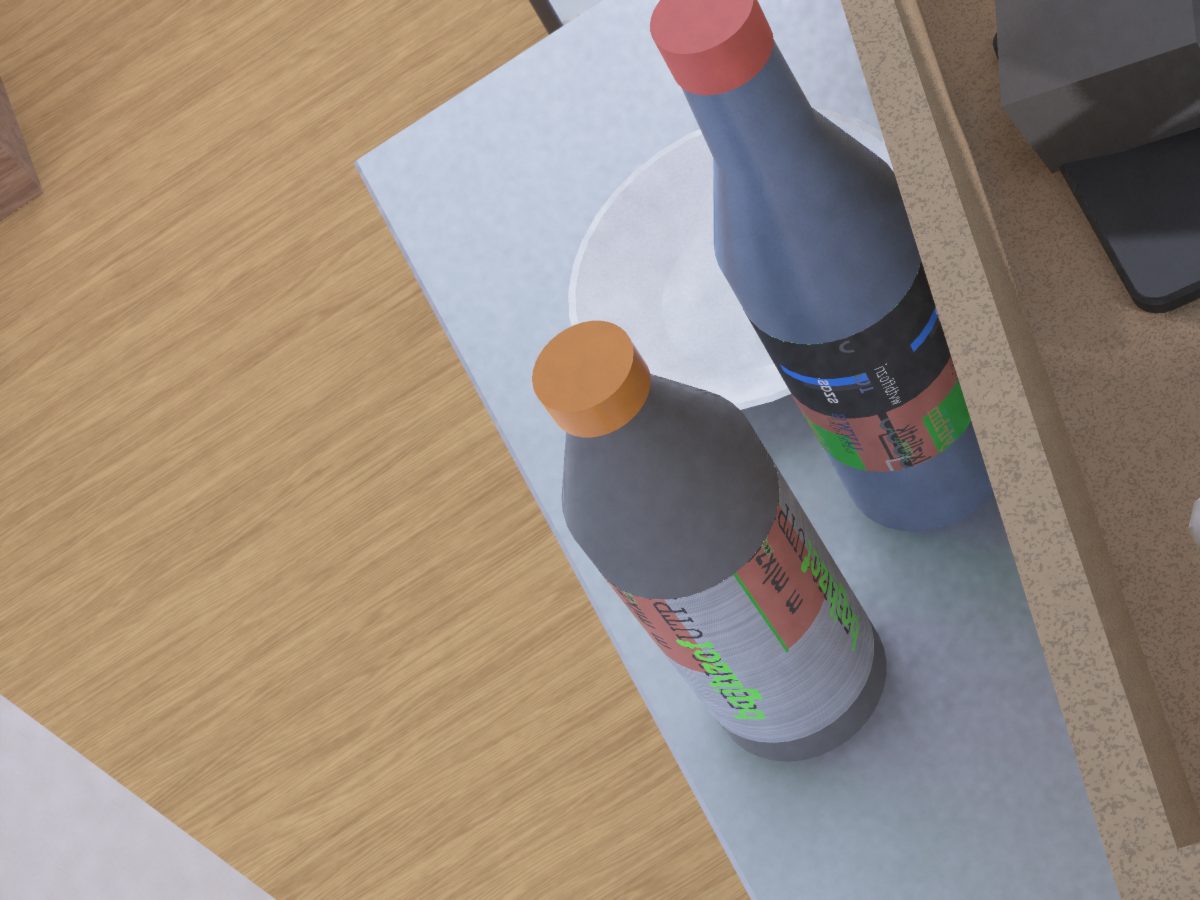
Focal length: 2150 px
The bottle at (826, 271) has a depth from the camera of 24.9 inches.
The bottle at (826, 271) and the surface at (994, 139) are 8.6 inches apart.
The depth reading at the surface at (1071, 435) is 29.1 inches.
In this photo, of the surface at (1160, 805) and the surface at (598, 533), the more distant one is the surface at (598, 533).
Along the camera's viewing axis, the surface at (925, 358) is 26.6 inches out.
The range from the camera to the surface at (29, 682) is 86.0 inches.
